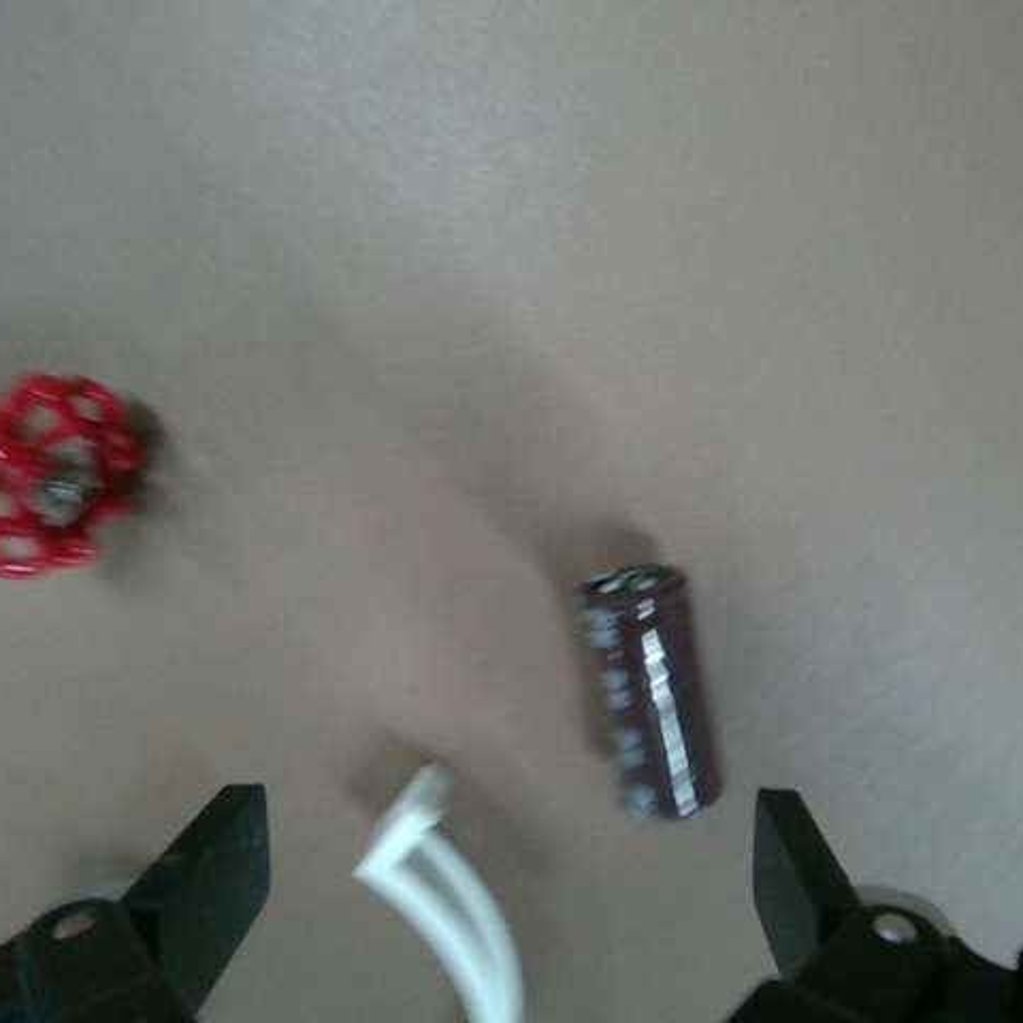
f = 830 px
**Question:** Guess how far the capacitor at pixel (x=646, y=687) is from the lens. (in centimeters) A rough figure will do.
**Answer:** It's about 21 centimeters away.

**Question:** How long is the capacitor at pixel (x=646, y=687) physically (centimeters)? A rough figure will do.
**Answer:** My estimate is 7 centimeters.

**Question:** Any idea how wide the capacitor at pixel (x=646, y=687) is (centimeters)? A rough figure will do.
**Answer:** I'd say 3 centimeters.

